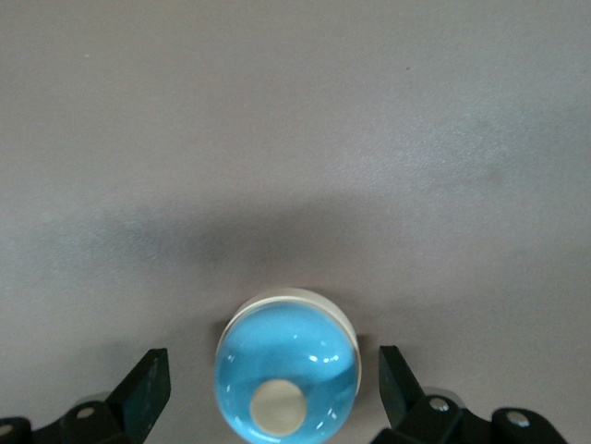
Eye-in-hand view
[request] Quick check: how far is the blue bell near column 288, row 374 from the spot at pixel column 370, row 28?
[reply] About 5.6 inches.
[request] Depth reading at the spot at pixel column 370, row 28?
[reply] About 6.0 inches.
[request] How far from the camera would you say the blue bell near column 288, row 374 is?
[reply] About 4.9 inches.
